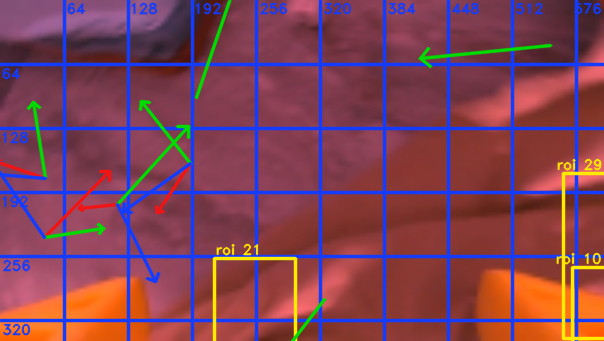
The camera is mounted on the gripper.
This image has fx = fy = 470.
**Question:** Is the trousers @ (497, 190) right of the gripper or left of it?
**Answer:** right

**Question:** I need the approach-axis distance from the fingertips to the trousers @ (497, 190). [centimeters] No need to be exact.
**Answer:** 23 centimetres

